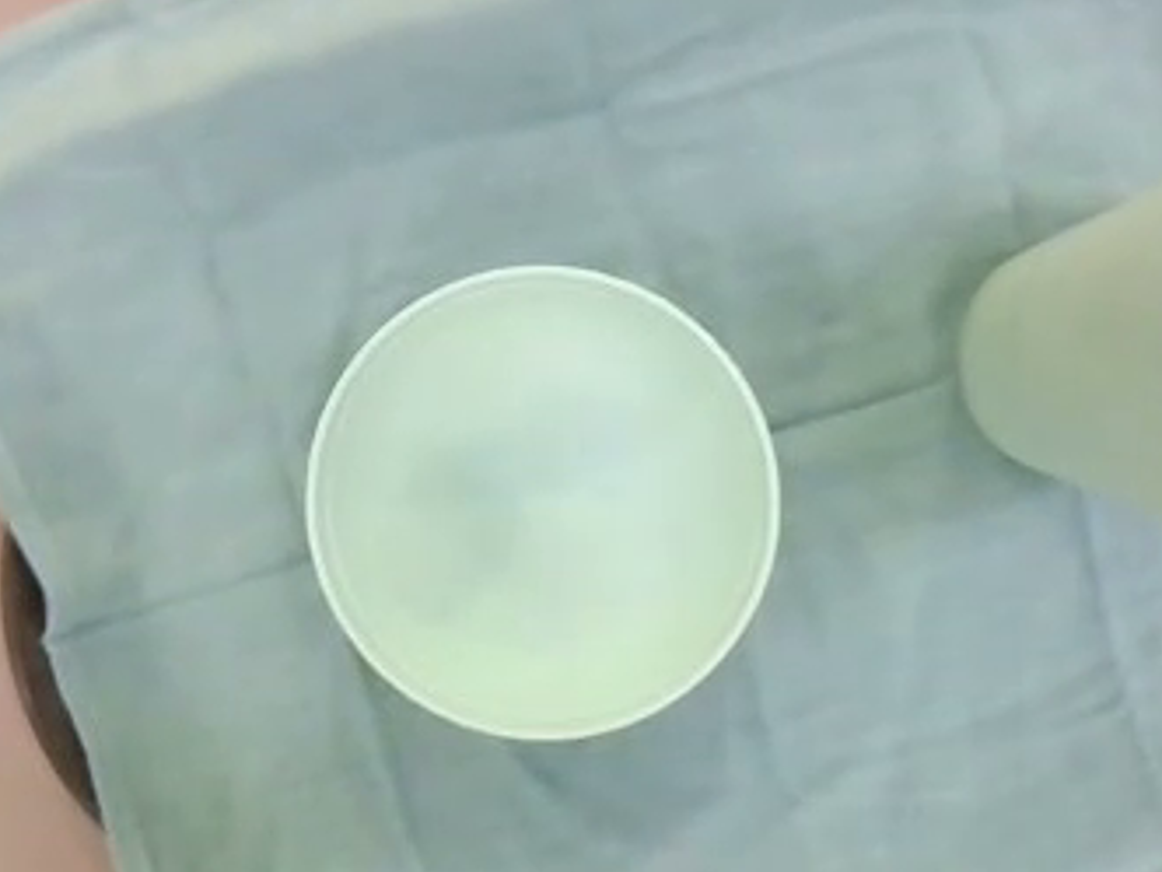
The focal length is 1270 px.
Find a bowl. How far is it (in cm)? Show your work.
Pixel: (544, 481)
Edge pixels: (544, 267), (544, 740)
Size in the image = 740 - 267 = 473 px
Real size ~ 11.8 cm
Depth = focal length * real size / size in the image = 1270 * 11.8 / 473 = 31.7 cm
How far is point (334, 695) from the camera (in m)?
0.357
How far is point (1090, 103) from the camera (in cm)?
33.5
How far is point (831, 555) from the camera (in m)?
0.359
